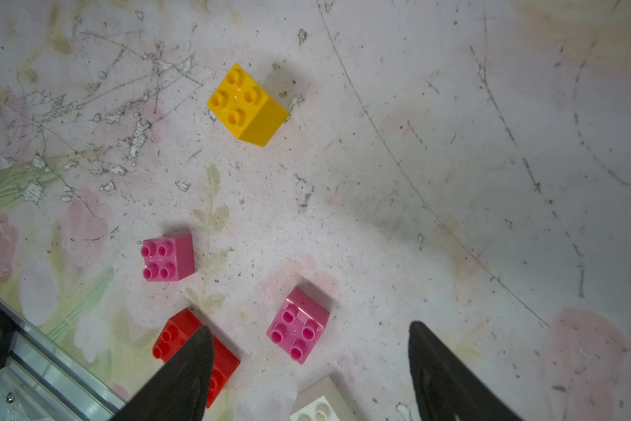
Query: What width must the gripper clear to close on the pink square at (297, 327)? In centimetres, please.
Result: ~3.1 centimetres
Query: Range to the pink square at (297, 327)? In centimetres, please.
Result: ~17.3 centimetres
